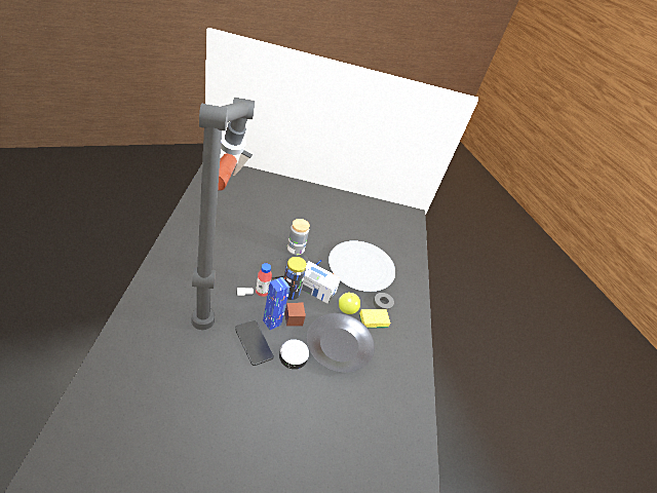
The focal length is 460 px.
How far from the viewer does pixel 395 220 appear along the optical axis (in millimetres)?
1938

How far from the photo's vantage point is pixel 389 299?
5.195 feet

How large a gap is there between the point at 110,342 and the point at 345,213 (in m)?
1.008

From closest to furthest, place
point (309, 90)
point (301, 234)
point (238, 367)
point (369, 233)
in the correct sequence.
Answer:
point (238, 367) < point (301, 234) < point (309, 90) < point (369, 233)

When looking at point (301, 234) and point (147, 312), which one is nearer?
point (147, 312)

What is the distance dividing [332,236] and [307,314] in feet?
1.315

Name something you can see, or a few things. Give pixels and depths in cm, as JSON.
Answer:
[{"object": "bottle", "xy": [264, 280], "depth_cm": 145.0}, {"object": "plate", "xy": [340, 342], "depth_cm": 143.2}, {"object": "jar", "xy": [298, 236], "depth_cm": 159.9}]

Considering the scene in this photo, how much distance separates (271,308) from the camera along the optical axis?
53.31 inches

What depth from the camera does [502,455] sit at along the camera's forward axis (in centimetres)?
227.4

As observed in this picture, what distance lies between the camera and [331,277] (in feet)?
4.999

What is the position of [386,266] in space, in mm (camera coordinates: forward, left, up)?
(1708, -216, -75)

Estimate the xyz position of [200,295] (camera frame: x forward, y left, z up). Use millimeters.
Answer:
(1275, 356, -136)

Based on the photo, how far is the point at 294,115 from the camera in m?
1.804

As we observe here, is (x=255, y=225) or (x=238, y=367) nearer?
(x=238, y=367)

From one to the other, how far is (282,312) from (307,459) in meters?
0.417

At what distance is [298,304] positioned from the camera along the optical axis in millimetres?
1443

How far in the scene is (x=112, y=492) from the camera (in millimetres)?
1024

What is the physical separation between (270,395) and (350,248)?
0.672 metres
